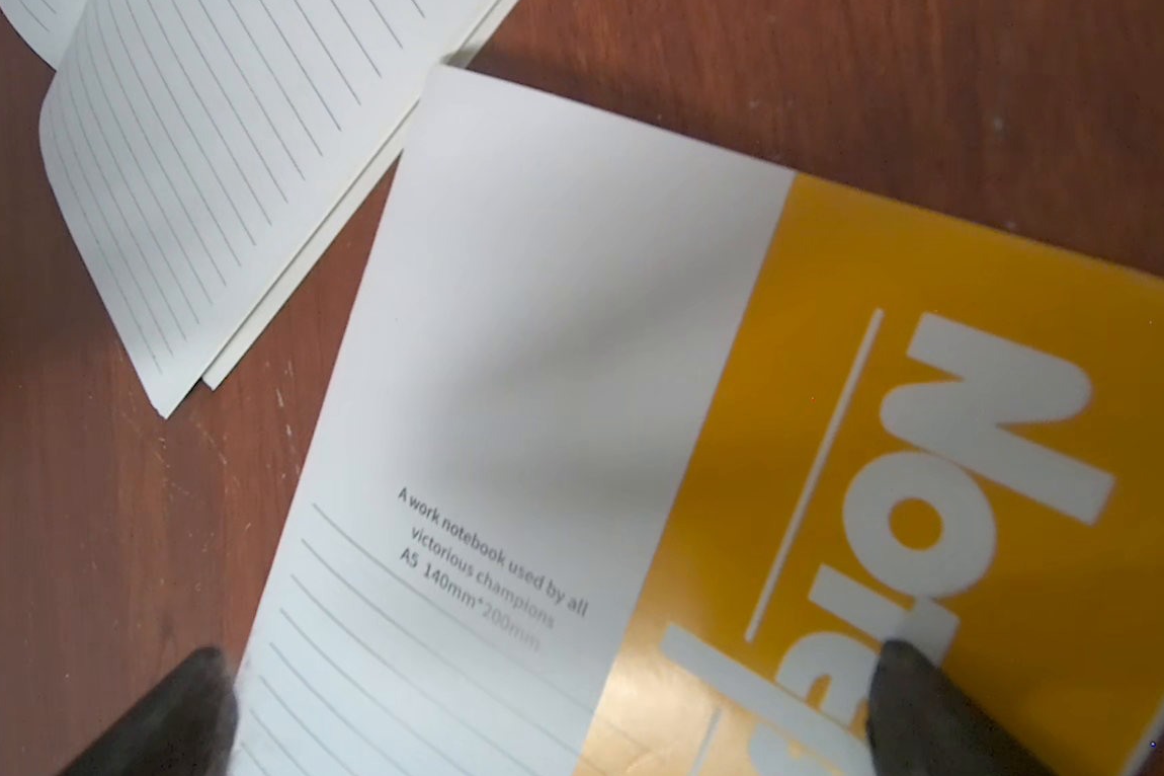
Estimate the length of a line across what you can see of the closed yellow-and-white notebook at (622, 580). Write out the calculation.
Physical span ≈ 16.0 cm
Opposite edges: (298, 483), (1154, 740)
Apparent span = √((1154 − 298)² + (740 − 483)²) = 894 px
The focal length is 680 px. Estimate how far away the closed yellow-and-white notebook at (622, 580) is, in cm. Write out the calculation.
Depth = focal length × physical span ÷ apparent span = 680 × 16.0 ÷ 894 = 12.2 cm
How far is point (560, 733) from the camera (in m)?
0.13
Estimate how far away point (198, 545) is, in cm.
19.9
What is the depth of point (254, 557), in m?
0.18
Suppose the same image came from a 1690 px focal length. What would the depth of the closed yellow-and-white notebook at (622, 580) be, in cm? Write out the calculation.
Depth = focal length × physical span ÷ apparent span = 1690 × 16.0 ÷ 894 = 30.2 cm
